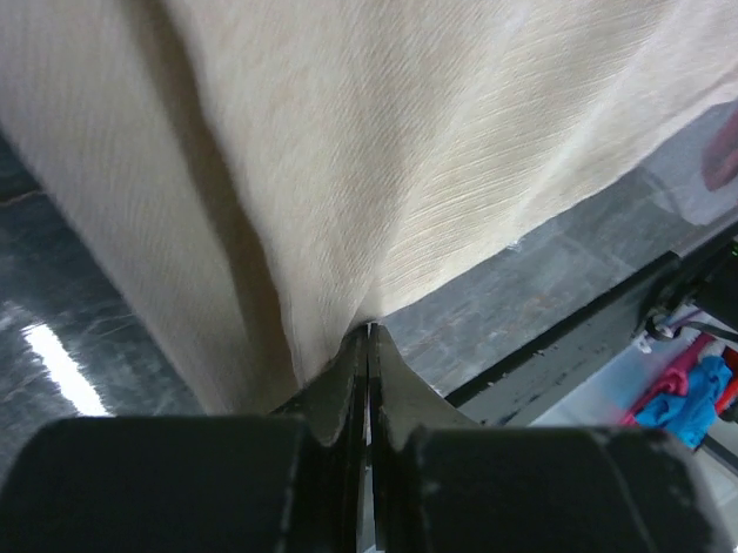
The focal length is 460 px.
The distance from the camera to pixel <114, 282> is 4 inches.
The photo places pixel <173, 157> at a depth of 3 inches.
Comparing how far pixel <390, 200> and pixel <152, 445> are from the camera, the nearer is pixel <152, 445>.
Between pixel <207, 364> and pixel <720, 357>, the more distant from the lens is pixel <720, 357>.
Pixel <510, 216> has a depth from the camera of 6 inches.
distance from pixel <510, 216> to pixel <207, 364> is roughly 4 inches
